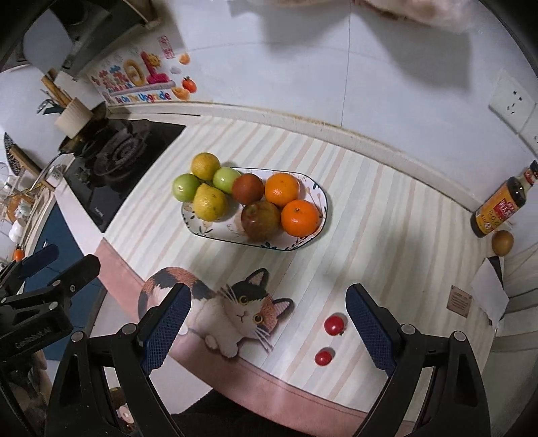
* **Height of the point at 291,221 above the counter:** 5cm
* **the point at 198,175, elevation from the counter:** 6cm
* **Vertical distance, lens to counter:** 33cm
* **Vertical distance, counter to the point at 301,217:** 5cm
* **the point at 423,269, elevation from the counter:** 0cm
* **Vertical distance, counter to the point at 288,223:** 5cm
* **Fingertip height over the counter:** 20cm
